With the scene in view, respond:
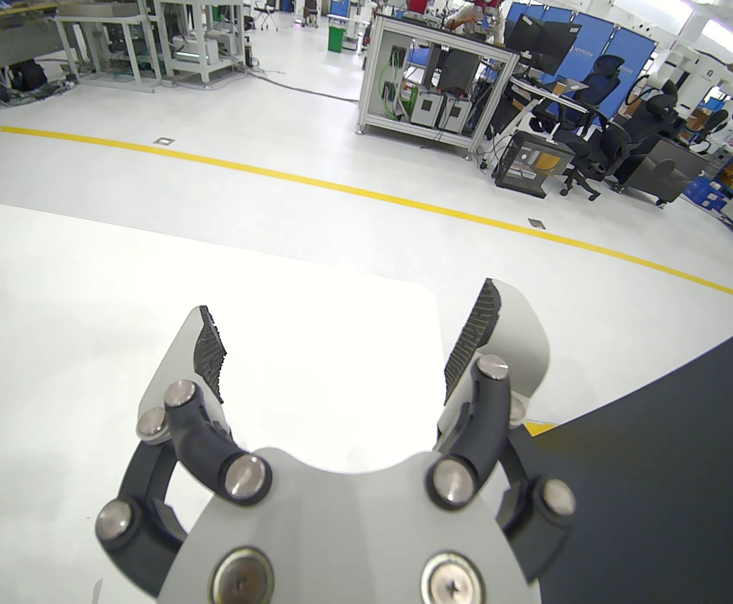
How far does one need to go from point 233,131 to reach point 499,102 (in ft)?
7.911

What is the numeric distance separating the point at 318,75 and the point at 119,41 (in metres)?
2.524

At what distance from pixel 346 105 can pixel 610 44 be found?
615.5cm

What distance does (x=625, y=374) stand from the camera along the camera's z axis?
122.6cm

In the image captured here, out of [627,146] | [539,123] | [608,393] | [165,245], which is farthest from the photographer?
[539,123]

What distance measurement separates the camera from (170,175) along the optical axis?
5.729 ft

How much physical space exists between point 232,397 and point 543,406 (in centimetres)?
124.2

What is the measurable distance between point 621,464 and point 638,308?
159.2 centimetres

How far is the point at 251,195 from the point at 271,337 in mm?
1612

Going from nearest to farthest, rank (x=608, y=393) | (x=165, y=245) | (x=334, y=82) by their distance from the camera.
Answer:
(x=165, y=245) < (x=608, y=393) < (x=334, y=82)

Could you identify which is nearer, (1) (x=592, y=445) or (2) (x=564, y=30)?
(1) (x=592, y=445)

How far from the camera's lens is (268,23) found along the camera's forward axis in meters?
6.700

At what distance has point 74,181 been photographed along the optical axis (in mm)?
1605

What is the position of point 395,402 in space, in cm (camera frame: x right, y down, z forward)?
(4.7, 12.4, 31.4)

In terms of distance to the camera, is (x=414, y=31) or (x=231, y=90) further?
(x=231, y=90)

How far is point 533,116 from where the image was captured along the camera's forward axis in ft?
8.614

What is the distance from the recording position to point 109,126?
2112 mm

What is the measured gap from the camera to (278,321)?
0.364 metres

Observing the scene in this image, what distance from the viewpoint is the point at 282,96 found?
10.103 ft

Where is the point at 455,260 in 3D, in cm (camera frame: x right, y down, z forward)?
(58.2, -19.6, 157.5)

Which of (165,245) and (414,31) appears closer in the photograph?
(165,245)

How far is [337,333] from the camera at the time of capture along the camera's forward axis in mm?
364

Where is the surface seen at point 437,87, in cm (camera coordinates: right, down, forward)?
(86.6, -214.7, 272.0)
